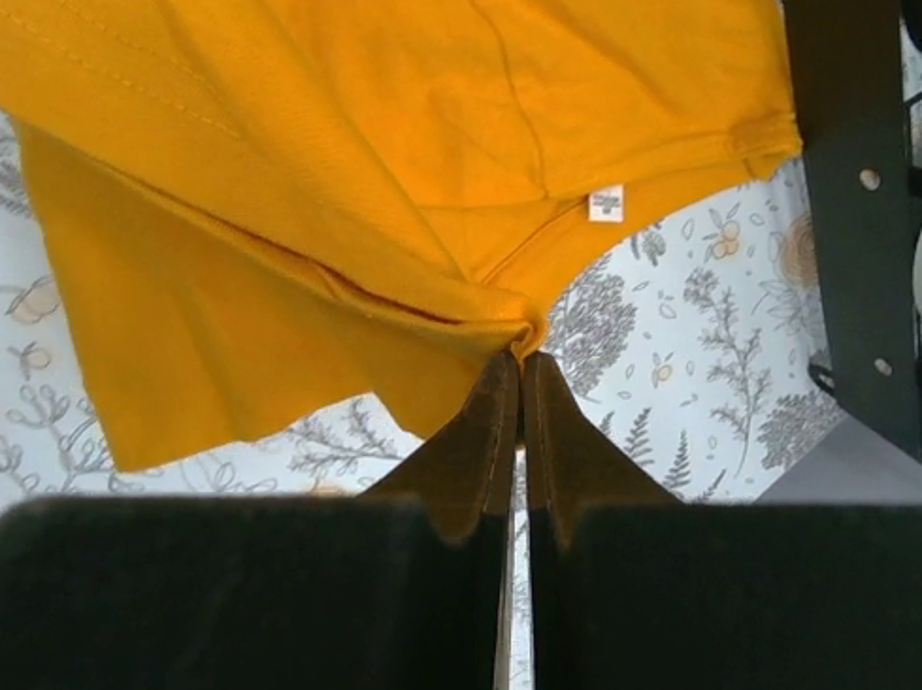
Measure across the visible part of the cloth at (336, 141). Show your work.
True size ≈ 25.5 cm
Edges: (21, 141), (798, 141)
Size in pixels = 798 - 21 = 777 px
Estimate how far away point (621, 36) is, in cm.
25.9
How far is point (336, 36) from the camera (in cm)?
22.3
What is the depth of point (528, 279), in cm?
28.2
